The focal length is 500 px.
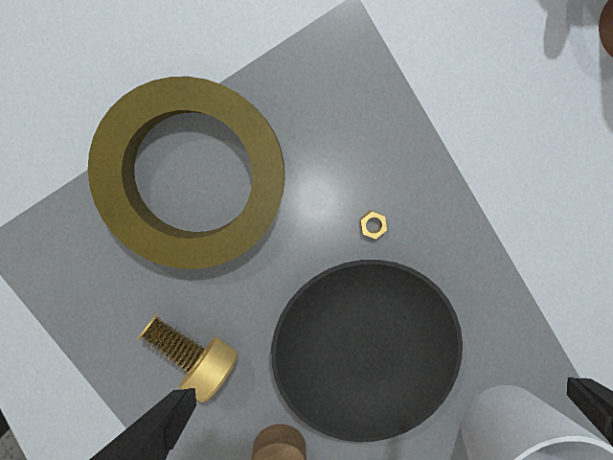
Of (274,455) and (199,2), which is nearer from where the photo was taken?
(199,2)

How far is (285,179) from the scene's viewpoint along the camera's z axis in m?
0.33

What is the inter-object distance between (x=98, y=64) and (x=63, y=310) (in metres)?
0.16

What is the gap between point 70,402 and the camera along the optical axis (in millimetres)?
352

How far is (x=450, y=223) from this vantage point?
13.23 inches

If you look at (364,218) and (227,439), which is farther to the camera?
(227,439)

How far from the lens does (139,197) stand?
1.068 ft

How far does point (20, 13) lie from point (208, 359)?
0.770 feet

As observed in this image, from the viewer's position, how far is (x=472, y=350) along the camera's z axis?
352 mm

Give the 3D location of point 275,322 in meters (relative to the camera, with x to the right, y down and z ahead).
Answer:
(-0.021, 0.063, 0.345)

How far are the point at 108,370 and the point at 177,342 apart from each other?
0.06 m

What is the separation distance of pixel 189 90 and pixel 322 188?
0.10 m

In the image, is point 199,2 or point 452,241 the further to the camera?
point 452,241

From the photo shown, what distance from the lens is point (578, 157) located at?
0.33 meters

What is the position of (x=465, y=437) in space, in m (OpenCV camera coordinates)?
(0.111, 0.144, 0.343)

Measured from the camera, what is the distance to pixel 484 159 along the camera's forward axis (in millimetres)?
329

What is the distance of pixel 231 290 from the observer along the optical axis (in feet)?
1.12
